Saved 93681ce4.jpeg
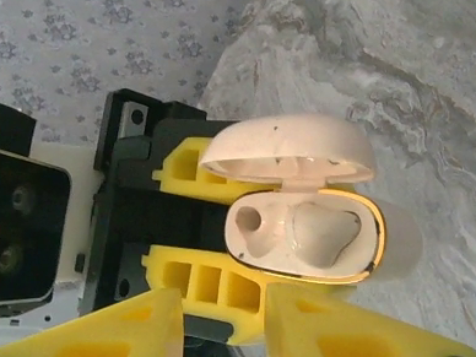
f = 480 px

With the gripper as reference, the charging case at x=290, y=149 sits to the right.
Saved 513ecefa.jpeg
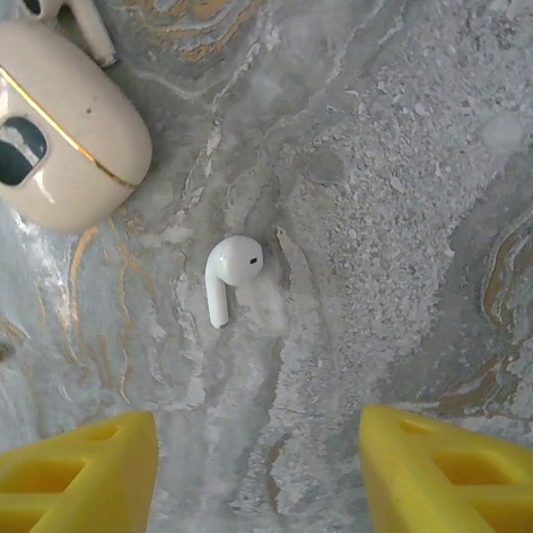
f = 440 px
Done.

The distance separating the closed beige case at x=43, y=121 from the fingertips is 3.6 inches.
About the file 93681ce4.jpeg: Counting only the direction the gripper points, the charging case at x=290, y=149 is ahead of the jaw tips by 1.1 inches.
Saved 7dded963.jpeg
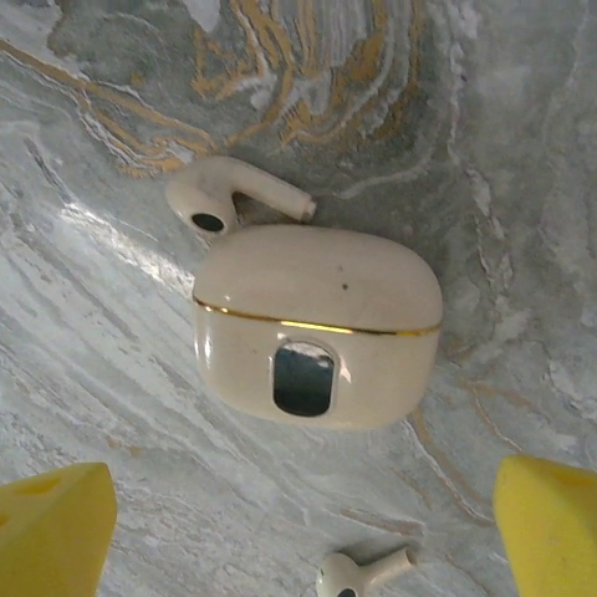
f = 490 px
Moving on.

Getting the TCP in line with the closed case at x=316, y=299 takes 0.1 inches to the right and 1.3 inches up.
